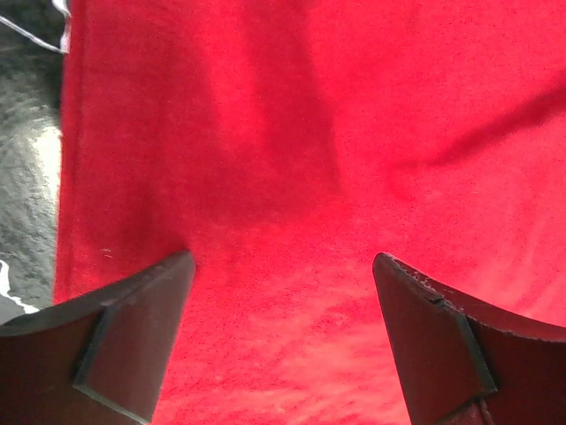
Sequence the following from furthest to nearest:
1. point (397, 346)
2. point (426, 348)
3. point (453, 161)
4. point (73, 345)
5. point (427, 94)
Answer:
point (453, 161) > point (427, 94) > point (397, 346) > point (426, 348) > point (73, 345)

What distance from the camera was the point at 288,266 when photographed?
0.171 metres

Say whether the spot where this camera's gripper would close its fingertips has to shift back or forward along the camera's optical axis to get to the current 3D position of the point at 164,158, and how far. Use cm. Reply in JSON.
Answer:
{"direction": "back", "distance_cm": 2.0}

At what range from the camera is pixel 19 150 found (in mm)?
113

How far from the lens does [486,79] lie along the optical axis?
16.1 centimetres

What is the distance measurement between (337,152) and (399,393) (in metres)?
0.204

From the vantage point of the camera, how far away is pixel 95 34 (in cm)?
10.6

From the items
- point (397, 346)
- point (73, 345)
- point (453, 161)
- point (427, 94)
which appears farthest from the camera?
point (453, 161)

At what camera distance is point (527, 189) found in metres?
0.204

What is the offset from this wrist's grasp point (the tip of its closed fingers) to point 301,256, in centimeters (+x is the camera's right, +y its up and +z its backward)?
(1.0, -0.1, -2.1)

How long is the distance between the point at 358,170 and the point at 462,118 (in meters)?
0.059

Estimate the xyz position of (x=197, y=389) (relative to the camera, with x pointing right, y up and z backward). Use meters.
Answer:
(-0.047, -0.095, -0.187)

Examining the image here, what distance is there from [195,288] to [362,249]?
87mm

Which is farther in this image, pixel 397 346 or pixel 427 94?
pixel 427 94

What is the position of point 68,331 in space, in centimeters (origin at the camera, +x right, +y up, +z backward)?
(-4.2, -2.3, -6.7)

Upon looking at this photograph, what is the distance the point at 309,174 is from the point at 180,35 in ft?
0.239

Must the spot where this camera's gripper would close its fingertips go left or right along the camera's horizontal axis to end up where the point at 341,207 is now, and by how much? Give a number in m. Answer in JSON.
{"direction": "right", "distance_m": 0.029}

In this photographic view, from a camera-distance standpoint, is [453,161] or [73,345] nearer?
[73,345]

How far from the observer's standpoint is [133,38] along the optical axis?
4.32 inches

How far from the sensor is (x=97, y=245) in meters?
0.135

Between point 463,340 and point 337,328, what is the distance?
0.134m

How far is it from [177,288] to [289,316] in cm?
7.4

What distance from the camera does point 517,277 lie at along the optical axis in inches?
9.58

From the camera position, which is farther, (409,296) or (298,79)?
(298,79)

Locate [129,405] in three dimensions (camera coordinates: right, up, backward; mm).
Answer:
(-42, -52, -93)

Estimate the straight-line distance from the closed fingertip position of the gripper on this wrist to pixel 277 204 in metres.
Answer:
0.024

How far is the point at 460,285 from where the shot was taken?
22.3 cm
